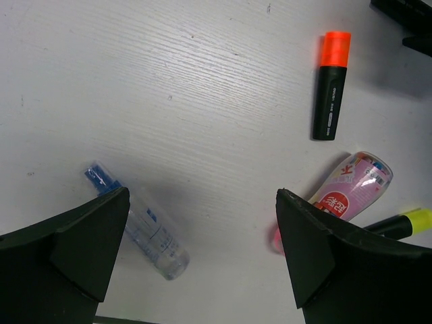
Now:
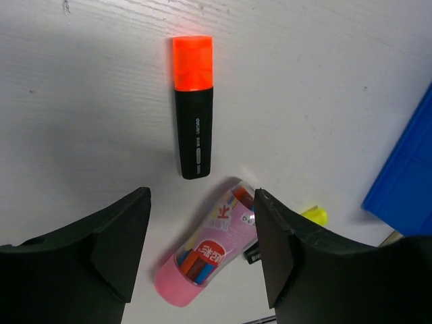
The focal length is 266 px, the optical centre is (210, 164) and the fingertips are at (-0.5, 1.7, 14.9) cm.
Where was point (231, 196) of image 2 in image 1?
[353, 158]
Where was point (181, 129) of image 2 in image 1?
[320, 95]
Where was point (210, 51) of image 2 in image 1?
[348, 42]
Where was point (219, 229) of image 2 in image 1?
[344, 182]
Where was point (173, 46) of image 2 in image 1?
[324, 37]
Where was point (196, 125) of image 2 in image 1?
[332, 93]
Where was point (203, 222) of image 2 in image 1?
[325, 182]
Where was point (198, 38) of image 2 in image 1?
[341, 32]
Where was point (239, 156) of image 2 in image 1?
[355, 135]
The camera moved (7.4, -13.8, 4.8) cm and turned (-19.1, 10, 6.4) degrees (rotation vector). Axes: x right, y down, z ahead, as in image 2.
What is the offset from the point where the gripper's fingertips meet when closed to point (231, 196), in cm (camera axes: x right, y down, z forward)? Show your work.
Match in image 1: (353, 158)
Lens distortion: small
With the camera's turn undone = (353, 158) rotated by (19.1, -10, -6.4) degrees = (299, 55)
Shift in y = 55 − 196 = -141 px
Pixels from centre = 55 − 164 = -109 px
Depth = (focal length × move down − pixels from centre × move ahead) ÷ shift = (266 × (-13.8) − (-109) × 4.8) ÷ (-141) = (-3670.8 − (-523.2)) ÷ (-141) = -3147.6 ÷ (-141) = 22.3 cm
Right of the camera = (x − centre x) × depth ÷ focal length = (231 − 210) × 22.3 ÷ 266 = 1.8 cm
Down from the camera = (y − centre y) × depth ÷ focal length = (196 − 164) × 22.3 ÷ 266 = 2.7 cm
Offset = (right, down, depth) − fingertips = (1.8, 2.7, 22.3) − (-0.5, 1.7, 14.9) = (2.3, 1.0, 7.4) cm
Would closing now pinch that exact spot? no
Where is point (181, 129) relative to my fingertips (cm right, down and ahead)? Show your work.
Match in image 1: (320, 95)
Lens distortion: small
With the camera's turn undone = (320, 95) rotated by (19.1, -10, -6.4) degrees = (267, -17)
Shift in y = -17 − 129 = -146 px
Pixels from centre = -17 − 164 = -181 px
Depth = (focal length × move down − pixels from centre × move ahead) ÷ shift = (266 × (-13.8) − (-181) × 4.8) ÷ (-146) = (-3670.8 − (-868.8)) ÷ (-146) = -2802 ÷ (-146) = 19.2 cm
Right of the camera = (x − centre x) × depth ÷ focal length = (181 − 210) × 19.2 ÷ 266 = -2.1 cm
Down from the camera = (y − centre y) × depth ÷ focal length = (129 − 164) × 19.2 ÷ 266 = -2.5 cm
Offset = (right, down, depth) − fingertips = (-2.1, -2.5, 19.2) − (-0.5, 1.7, 14.9) = (-1.6, -4.2, 4.3) cm
Would closing now pinch that exact spot? no
